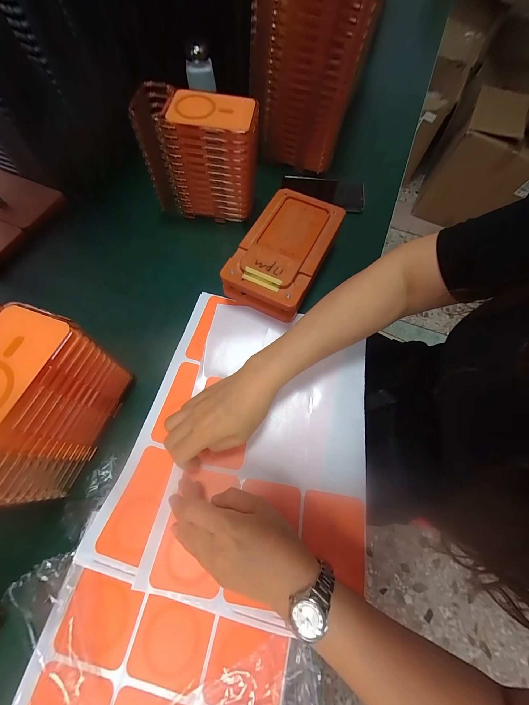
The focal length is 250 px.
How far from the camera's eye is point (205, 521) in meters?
0.234

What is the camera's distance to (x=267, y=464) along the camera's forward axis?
31.4cm

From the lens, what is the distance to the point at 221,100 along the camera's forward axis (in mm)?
342

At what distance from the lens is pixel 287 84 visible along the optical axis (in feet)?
1.332

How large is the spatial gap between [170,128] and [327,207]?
0.238 metres

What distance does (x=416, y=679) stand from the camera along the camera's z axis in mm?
195

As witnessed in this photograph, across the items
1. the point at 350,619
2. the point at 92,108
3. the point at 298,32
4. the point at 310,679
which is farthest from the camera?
the point at 92,108

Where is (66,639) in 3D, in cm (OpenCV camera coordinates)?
(-18.7, 27.2, 23.9)

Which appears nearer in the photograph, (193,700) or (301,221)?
(193,700)

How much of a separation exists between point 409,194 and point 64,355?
2.074m

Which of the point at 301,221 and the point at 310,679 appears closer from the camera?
the point at 310,679

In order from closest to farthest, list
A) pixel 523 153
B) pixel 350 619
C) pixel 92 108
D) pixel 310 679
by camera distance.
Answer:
pixel 350 619 < pixel 310 679 < pixel 92 108 < pixel 523 153

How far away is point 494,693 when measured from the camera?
209 millimetres

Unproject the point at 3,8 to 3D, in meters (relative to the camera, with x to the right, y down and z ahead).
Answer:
(-0.335, -0.442, 0.323)

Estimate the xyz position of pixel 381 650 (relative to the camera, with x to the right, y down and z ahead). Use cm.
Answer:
(9.6, 24.3, 20.5)

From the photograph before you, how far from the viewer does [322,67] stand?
14.67 inches

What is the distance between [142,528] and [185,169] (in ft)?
1.588

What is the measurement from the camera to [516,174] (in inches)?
47.08

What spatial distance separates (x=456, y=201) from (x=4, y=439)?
6.240 feet

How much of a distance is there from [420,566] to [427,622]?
0.151m

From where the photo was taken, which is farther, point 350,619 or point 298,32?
point 298,32

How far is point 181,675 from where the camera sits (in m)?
0.231

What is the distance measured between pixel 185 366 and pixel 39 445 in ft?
0.557
